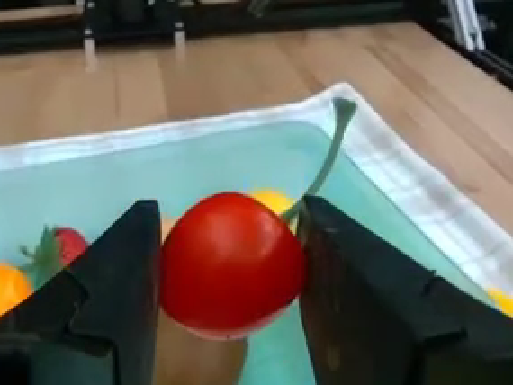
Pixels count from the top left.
Q1. The red cherry at column 229, row 265: how wide?
1. 2.5 cm
2. 0.7 cm
3. 4.5 cm
4. 1.3 cm
A1. 1.

